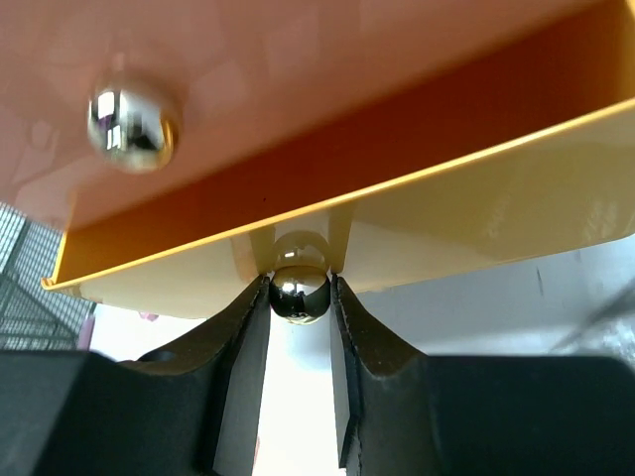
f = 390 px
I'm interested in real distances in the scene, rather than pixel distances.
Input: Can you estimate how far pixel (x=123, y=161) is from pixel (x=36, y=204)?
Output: Roughly 0.08 m.
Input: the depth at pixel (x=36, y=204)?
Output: Roughly 0.15 m.
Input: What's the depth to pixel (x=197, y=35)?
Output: Roughly 0.08 m.
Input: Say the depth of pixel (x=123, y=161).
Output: Roughly 0.10 m.
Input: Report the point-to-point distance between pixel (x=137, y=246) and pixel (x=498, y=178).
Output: Roughly 0.17 m.
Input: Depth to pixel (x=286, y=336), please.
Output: Roughly 0.31 m.
